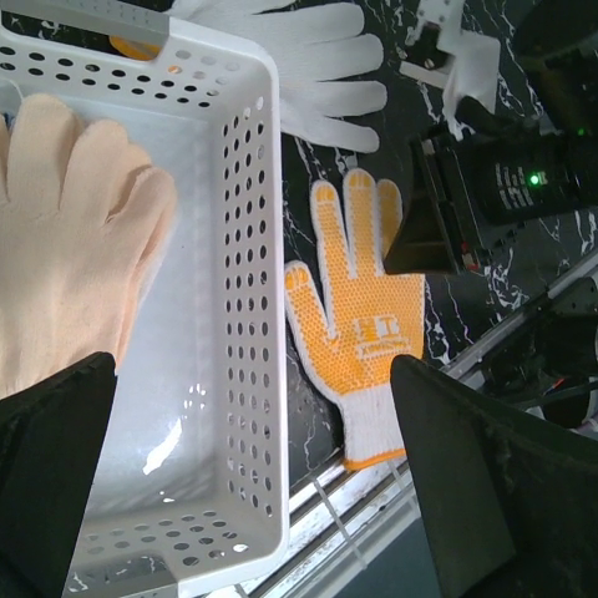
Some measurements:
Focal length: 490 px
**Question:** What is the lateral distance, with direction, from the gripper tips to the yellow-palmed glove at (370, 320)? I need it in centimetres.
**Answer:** The TCP must translate sideways to align with the yellow-palmed glove at (370, 320), by 9.3 cm right.

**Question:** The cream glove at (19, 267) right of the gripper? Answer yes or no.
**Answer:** no

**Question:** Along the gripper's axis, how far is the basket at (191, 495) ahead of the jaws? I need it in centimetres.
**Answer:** The forward offset of the basket at (191, 495) from the gripper's fingertips along the tool axis is 3.1 cm.

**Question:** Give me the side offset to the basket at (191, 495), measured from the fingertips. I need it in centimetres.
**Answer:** The horizontal offset in the image from the tool tip to the basket at (191, 495) is 4.2 cm left.

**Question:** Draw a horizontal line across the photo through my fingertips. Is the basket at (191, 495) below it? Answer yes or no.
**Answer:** Yes.

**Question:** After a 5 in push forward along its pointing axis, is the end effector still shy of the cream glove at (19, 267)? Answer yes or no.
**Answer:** no

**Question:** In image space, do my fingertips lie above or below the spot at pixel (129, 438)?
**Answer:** The fingertips appear above the spot at pixel (129, 438) in the photo.

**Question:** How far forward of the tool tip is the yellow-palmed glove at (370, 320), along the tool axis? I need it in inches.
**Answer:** Counting only the direction the gripper points, the yellow-palmed glove at (370, 320) is ahead of the jaw tips by 6.4 in.

